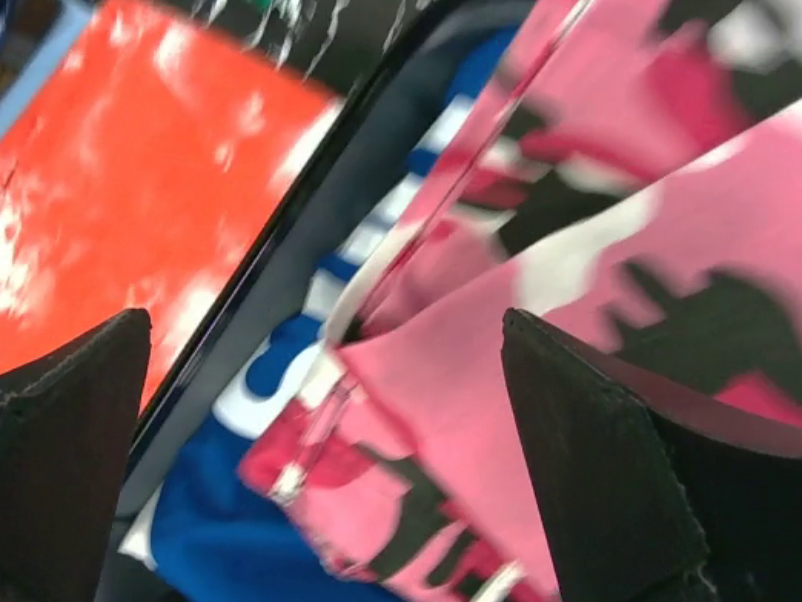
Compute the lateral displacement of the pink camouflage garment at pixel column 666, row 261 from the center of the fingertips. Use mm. 111 right
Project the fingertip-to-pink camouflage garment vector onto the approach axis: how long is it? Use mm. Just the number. 40
